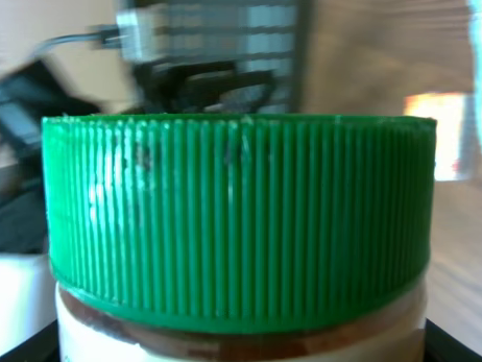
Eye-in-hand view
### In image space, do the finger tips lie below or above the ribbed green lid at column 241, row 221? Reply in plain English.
In the photo, the finger tips are below the ribbed green lid at column 241, row 221.

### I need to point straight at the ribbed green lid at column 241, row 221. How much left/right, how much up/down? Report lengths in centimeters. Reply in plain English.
I'd say 0.1 cm to the left and 4.4 cm up.

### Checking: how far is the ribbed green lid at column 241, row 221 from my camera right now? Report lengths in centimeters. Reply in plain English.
5.1 cm.

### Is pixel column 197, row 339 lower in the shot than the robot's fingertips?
Yes.

